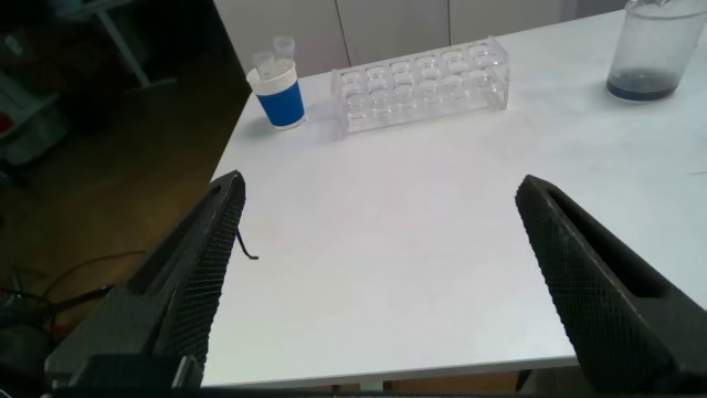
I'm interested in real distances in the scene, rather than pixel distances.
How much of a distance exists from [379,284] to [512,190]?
0.591 ft

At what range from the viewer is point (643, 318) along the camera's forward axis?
6.7 centimetres

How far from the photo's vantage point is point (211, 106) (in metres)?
2.560

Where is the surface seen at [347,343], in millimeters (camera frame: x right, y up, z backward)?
(1, -127, -310)

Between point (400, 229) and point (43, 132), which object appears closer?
point (400, 229)

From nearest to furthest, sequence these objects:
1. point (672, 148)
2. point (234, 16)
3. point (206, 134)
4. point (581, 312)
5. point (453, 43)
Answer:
point (581, 312)
point (672, 148)
point (234, 16)
point (453, 43)
point (206, 134)

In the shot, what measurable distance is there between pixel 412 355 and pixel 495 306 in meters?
0.082

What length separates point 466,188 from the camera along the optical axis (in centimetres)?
40.6

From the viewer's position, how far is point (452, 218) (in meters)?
0.381

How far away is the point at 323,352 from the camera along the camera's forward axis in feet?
1.016

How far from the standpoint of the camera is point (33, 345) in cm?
119.8

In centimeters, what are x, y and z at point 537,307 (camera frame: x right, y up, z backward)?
(15.8, -9.2, -29.5)

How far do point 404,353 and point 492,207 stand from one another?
18.0 centimetres

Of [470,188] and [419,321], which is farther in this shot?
[470,188]

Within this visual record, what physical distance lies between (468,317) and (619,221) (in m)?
0.175

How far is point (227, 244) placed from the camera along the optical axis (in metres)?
0.101

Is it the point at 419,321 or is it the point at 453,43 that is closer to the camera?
the point at 419,321

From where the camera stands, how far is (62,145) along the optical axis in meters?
2.679

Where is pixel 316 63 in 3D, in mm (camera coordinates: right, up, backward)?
(-118, 523, -1392)

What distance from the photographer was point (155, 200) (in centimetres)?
189.8

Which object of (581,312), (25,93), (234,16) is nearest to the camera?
(581,312)

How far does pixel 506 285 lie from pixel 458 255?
0.165 feet

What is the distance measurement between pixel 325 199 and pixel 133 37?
3542mm
